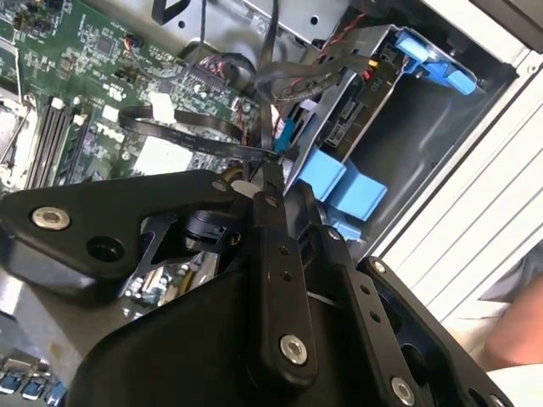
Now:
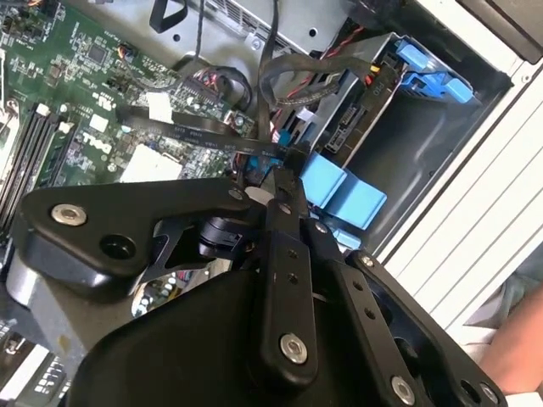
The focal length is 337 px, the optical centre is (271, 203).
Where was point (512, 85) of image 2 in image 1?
[518, 76]
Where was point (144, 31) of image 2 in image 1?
[149, 19]
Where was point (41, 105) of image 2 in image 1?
[55, 99]
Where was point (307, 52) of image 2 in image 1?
[309, 41]
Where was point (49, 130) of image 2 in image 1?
[65, 122]
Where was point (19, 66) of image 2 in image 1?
[32, 60]
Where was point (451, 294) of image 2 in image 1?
[463, 272]
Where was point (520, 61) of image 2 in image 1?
[527, 51]
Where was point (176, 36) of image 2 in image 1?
[181, 23]
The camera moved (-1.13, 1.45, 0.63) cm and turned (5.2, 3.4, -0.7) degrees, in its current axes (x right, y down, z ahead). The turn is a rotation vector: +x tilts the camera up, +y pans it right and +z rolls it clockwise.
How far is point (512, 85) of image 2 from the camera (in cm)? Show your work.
Match in image 1: (518, 76)
Lens distortion: small
With the camera's turn undone = (518, 76) rotated by (-5.2, -3.4, 0.7) degrees = (483, 117)
Shift in y = 117 - 85 = 32 px
Pixels from centre = 117 - 203 = -86 px
Depth = (focal length × move down - pixels from centre × move ahead) / shift = (337 × 1.45 - (-86) × 0.63) / 32 = (488.65 - (-54.18)) / 32 = 542.83 / 32 = 17.0 cm
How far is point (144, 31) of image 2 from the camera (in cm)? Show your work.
Match in image 1: (149, 19)
Lens distortion: small
With the camera's turn undone = (149, 19) rotated by (-5.2, -3.4, 0.7) degrees = (134, 52)
Shift in y = 52 - 31 = 21 px
Pixels from centre = 52 - 203 = -151 px
Depth = (focal length × move down - pixels from centre × move ahead) / shift = (337 × 1.45 - (-151) × 0.63) / 21 = (488.65 - (-95.13)) / 21 = 583.78 / 21 = 27.8 cm
